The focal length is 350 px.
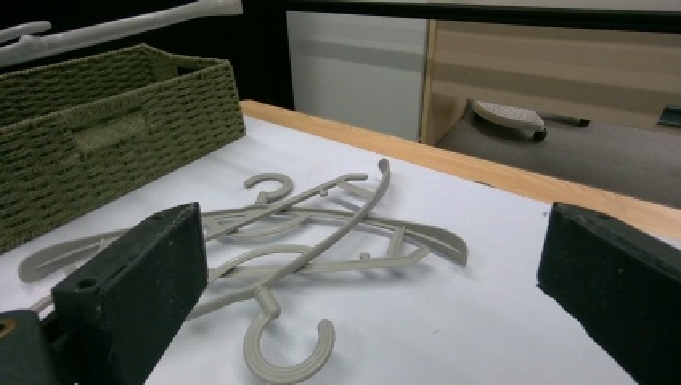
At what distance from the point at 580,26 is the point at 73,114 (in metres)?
1.102

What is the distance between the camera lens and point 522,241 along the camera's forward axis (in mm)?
349

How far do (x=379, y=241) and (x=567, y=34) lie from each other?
3.933ft

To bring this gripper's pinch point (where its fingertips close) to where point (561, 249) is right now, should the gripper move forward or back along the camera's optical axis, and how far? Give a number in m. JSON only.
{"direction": "back", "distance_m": 0.029}

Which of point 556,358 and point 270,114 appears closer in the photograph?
point 556,358

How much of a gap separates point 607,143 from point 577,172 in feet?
1.204

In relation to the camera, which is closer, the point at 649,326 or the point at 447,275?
the point at 649,326

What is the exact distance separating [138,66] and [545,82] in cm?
127.6

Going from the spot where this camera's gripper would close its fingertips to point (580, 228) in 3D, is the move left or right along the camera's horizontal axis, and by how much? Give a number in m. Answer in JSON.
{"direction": "right", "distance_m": 0.045}

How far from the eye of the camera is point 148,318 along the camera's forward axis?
66 millimetres

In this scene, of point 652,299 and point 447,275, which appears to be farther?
point 447,275

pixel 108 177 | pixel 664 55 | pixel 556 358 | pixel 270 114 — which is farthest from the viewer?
pixel 664 55

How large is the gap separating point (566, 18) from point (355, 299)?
99.7 cm

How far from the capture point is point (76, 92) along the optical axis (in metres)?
0.582

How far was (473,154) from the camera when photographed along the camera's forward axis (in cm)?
164.7

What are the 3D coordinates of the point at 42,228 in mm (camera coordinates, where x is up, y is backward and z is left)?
(-40, -385, 331)

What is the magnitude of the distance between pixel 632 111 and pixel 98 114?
4.840ft

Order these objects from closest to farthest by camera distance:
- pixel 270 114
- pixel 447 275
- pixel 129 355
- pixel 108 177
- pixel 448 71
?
pixel 129 355, pixel 447 275, pixel 108 177, pixel 270 114, pixel 448 71

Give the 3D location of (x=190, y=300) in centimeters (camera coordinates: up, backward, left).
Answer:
(-2.5, -8.1, 3.5)

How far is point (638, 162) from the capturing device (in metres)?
1.523

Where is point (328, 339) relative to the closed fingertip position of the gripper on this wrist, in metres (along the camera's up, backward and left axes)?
(-0.098, -0.136, 0.017)

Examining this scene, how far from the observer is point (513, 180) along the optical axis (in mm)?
467

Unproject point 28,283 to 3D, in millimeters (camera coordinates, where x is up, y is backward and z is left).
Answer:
(-87, -330, 297)

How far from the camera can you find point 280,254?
0.352m

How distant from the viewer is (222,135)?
0.540 metres

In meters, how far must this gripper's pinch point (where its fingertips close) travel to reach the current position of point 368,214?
0.272

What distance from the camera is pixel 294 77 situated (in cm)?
179.1
